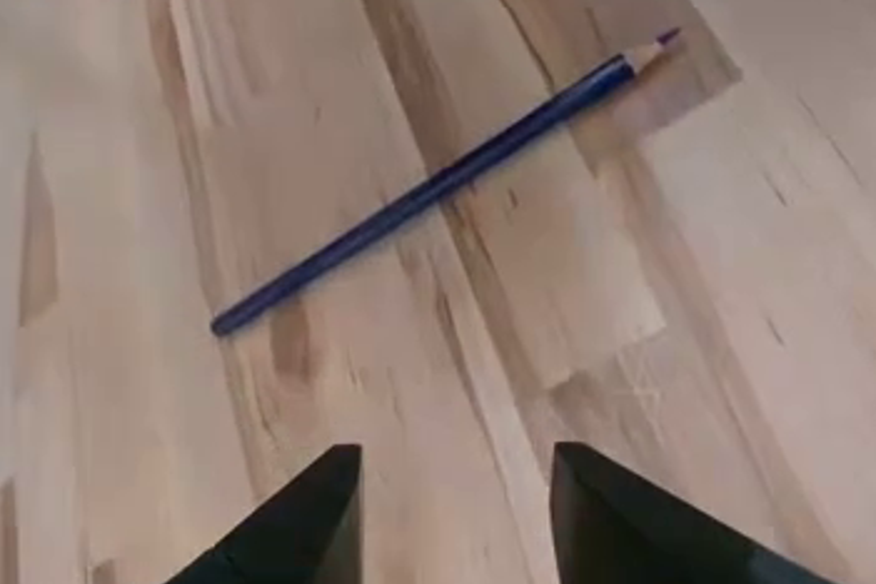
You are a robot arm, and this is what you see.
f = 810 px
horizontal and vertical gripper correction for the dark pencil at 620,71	right: 0.053 m, up: 0.046 m
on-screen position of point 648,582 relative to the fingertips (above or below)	below
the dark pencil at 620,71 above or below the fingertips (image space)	above
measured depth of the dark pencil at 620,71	0.221 m
